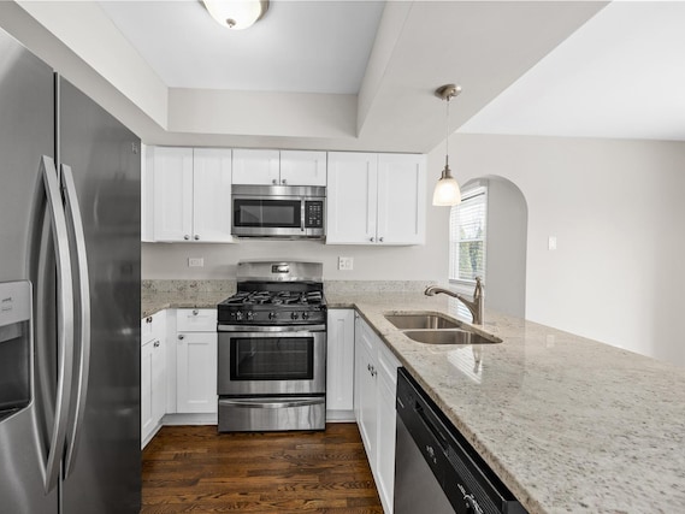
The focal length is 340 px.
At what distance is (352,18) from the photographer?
1743 millimetres

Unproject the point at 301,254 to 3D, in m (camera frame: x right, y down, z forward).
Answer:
(-0.38, -0.02, 3.15)

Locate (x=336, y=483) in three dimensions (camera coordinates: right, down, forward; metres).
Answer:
(-0.04, 1.27, 1.93)

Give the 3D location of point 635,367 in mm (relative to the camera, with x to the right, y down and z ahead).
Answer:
(967, 368, 1190)

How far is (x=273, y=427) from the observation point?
243cm

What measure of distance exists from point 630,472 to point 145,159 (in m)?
3.13

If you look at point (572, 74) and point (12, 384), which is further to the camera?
point (572, 74)

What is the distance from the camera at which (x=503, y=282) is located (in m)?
3.97

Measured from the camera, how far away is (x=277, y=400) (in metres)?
2.45

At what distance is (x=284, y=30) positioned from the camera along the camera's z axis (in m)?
1.82

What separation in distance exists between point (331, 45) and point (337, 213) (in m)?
1.25

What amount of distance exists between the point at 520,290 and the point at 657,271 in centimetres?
140

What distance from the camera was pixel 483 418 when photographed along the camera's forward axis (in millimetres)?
791

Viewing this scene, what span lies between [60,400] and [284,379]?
1.77 m

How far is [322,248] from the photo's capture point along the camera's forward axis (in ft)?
10.4

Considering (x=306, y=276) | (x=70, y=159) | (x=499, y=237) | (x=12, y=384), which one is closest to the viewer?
(x=12, y=384)

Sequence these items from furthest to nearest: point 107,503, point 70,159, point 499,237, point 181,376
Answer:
point 499,237 > point 181,376 > point 107,503 > point 70,159

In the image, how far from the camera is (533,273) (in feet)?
11.4

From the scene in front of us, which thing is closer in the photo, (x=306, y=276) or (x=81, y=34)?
(x=81, y=34)

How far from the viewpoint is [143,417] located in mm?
2076

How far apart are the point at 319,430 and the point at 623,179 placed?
373cm

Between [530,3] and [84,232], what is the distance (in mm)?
1618
